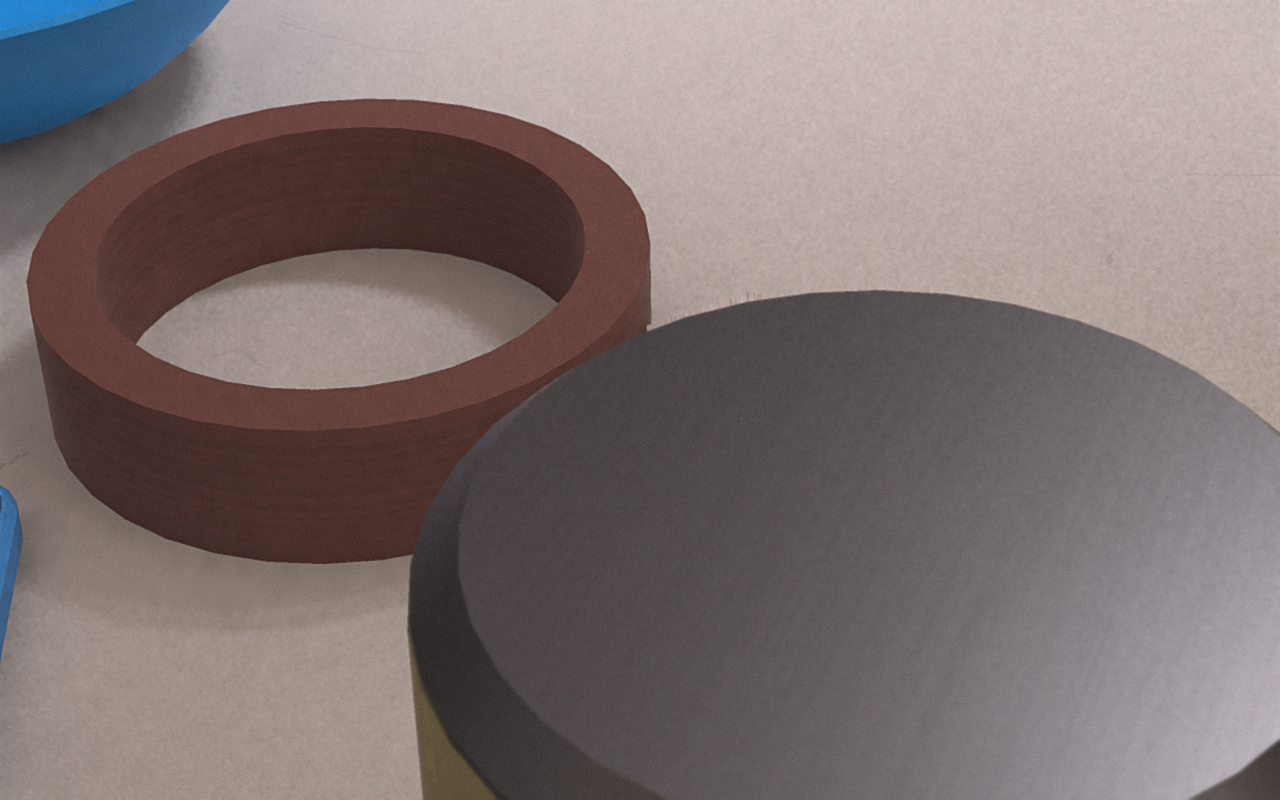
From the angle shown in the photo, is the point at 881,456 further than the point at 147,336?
No

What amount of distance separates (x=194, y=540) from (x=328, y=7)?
0.574ft

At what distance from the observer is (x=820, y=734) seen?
0.165 m

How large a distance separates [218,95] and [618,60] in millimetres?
78

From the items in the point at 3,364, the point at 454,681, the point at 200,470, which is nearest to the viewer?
the point at 454,681

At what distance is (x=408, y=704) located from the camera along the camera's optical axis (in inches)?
12.98

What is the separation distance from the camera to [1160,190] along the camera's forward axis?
436 mm

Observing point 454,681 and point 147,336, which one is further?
point 147,336

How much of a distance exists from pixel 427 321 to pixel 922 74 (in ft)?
0.403

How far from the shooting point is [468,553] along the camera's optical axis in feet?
0.596

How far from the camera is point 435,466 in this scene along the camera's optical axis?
1.141ft

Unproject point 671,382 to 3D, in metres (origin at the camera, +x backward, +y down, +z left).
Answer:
(-0.199, -0.001, -0.003)

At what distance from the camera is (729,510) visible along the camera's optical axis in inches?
7.30

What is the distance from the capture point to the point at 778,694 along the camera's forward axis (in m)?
0.169

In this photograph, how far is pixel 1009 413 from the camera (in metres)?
0.195

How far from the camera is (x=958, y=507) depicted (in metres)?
0.185

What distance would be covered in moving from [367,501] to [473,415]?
0.020 m

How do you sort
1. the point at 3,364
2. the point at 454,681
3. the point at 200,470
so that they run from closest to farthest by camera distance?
the point at 454,681 → the point at 200,470 → the point at 3,364

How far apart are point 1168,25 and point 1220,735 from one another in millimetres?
344

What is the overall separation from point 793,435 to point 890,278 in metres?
0.224

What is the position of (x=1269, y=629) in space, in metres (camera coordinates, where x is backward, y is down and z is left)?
(-0.174, 0.016, -0.045)

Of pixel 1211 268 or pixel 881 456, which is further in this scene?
pixel 1211 268

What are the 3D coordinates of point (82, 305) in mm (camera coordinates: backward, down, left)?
(-367, -14, 84)
